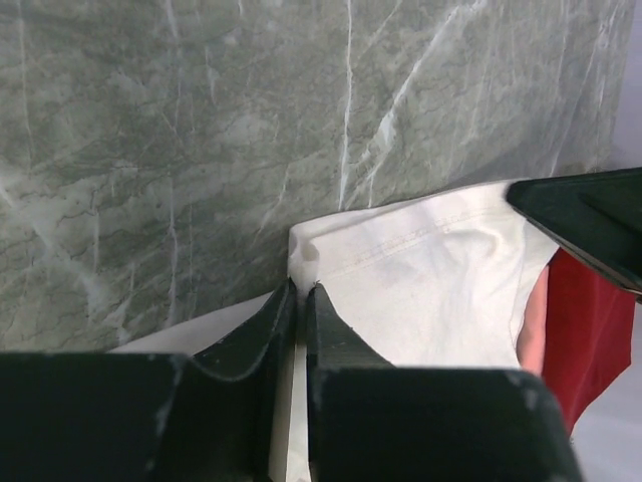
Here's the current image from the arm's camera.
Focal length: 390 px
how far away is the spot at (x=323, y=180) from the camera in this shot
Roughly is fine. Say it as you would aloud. Seventeen centimetres.
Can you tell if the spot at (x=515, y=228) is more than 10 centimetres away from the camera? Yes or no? Yes.
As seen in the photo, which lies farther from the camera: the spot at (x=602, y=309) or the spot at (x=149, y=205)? The spot at (x=602, y=309).
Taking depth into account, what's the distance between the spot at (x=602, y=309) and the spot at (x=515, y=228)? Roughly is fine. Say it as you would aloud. Sixteen centimetres.
